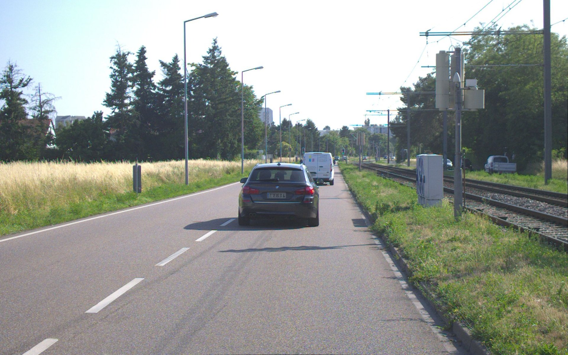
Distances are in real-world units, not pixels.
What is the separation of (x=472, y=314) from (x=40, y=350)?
379cm

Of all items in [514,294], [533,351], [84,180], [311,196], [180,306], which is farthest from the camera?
[84,180]

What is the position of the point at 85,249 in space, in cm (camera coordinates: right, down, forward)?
(-339, 129, 1749)

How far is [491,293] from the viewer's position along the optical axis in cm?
1002

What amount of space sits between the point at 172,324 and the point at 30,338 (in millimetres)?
1503

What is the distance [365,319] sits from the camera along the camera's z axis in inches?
399

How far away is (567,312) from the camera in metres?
8.46

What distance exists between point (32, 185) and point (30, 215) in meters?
2.50

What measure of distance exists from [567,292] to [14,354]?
16.0 ft

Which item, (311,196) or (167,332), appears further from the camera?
(311,196)

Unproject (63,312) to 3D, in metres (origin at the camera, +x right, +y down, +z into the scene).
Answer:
(-2.21, 1.39, 10.25)

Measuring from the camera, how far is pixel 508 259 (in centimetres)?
1259

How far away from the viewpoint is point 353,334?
9153mm

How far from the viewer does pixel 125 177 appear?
41.4 meters

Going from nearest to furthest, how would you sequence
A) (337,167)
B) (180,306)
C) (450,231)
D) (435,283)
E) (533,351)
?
(533,351)
(180,306)
(435,283)
(450,231)
(337,167)

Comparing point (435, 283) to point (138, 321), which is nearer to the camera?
point (138, 321)

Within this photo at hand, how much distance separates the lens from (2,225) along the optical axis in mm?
21456

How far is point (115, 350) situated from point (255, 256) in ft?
27.1

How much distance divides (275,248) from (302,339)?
9200 millimetres

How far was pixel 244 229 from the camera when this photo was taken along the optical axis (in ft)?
74.3

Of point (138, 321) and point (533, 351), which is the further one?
point (138, 321)

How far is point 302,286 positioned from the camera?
41.4 ft

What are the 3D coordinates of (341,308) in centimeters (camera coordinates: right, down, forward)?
(63, 142, 1081)
